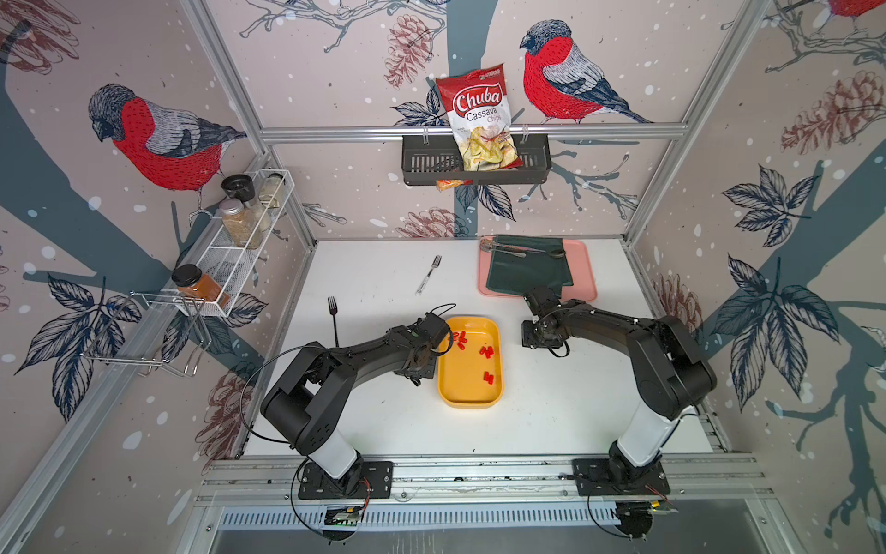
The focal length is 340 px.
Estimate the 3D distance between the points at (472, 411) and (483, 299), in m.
0.343
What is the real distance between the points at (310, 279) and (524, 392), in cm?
76.9
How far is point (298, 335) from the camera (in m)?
0.987
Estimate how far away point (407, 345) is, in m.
0.632
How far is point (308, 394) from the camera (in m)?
0.484
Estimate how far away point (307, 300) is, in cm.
107.0
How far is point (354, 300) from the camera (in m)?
1.071
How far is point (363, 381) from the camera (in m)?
0.534
